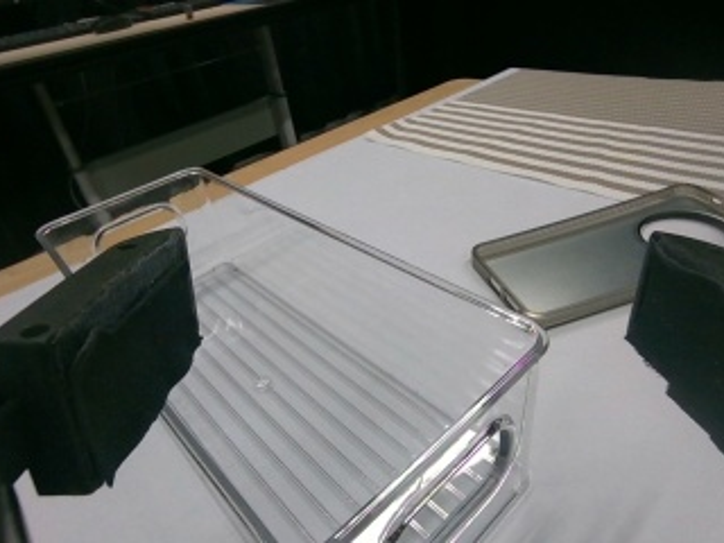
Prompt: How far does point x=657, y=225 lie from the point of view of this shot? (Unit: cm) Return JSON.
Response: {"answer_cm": 31.8}

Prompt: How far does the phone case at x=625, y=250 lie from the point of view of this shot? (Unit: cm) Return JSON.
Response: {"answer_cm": 29.8}

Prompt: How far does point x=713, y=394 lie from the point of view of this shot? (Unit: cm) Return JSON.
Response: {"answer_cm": 7.4}

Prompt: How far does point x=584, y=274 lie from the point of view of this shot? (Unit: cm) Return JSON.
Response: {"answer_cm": 28.5}

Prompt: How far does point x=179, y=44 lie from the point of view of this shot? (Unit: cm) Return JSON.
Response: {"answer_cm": 107.7}

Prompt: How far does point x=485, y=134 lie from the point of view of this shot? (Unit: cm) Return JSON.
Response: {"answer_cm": 49.0}

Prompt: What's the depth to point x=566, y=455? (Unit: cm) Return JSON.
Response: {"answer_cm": 19.2}

